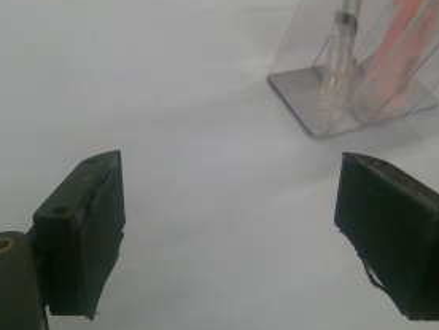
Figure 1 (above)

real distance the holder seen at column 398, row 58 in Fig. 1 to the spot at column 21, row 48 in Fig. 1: 20.3 cm
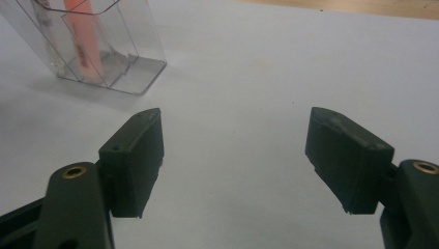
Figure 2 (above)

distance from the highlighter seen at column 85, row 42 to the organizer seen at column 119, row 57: 3.0 cm
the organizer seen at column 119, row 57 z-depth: 20.0 cm
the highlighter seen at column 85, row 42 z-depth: 19.2 cm
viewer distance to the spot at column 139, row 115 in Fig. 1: 18.7 cm
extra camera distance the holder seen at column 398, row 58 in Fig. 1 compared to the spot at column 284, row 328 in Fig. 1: 3.0 cm
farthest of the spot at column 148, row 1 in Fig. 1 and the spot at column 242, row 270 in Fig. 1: the spot at column 148, row 1 in Fig. 1
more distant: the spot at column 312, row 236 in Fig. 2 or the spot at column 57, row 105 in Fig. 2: the spot at column 57, row 105 in Fig. 2
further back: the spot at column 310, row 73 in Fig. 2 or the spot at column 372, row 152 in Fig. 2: the spot at column 310, row 73 in Fig. 2
